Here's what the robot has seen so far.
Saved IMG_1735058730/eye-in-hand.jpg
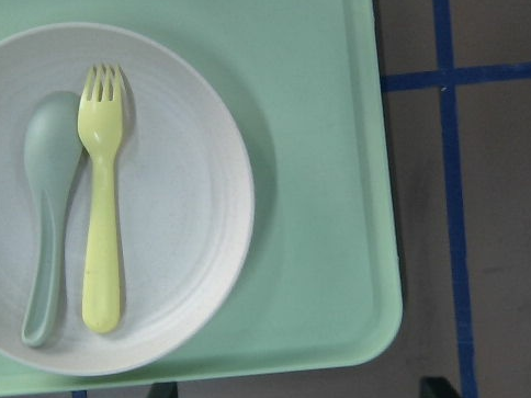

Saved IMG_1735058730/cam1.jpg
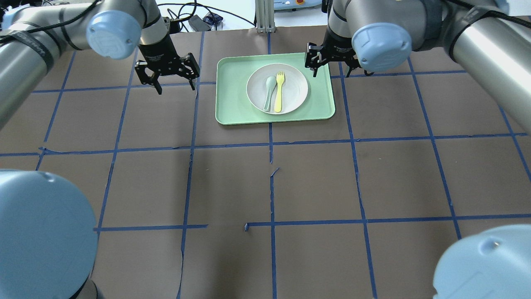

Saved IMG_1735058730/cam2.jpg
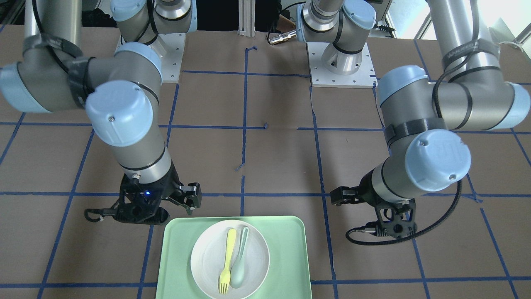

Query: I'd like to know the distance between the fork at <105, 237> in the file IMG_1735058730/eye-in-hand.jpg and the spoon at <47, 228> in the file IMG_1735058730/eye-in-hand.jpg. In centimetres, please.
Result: Around 3.4 cm, point to point.
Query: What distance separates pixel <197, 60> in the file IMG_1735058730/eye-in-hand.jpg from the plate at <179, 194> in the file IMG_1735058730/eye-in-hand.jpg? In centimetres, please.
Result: Estimated: 8.3 cm.
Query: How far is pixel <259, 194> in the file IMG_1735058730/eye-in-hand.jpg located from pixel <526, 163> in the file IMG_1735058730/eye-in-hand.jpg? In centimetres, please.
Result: It's about 16.1 cm.
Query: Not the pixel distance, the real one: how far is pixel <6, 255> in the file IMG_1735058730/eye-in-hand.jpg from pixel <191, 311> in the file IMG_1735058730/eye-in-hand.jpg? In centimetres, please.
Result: approx 12.1 cm
